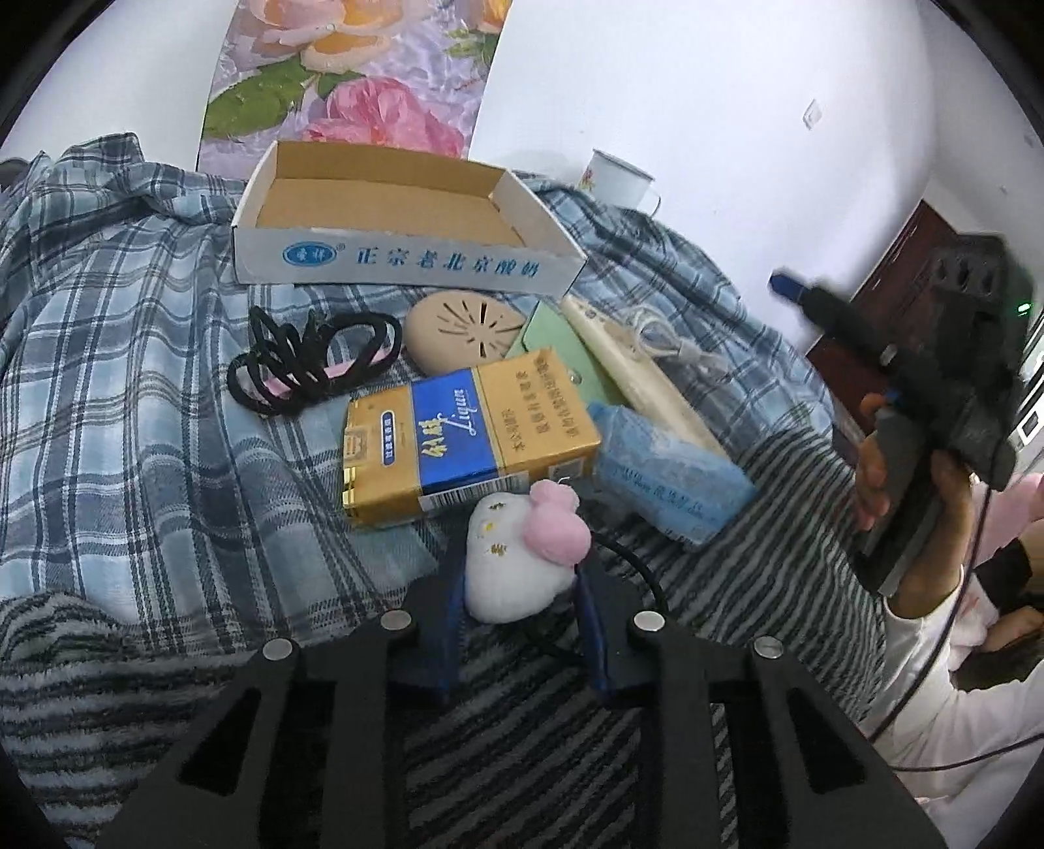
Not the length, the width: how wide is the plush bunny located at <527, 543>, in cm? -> ~3.2 cm
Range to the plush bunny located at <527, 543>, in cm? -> ~9.6 cm
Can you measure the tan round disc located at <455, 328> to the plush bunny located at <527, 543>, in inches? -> ~5.4 in
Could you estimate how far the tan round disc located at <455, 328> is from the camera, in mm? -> ~199 mm
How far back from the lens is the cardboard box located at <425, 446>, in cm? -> ~13.1 cm
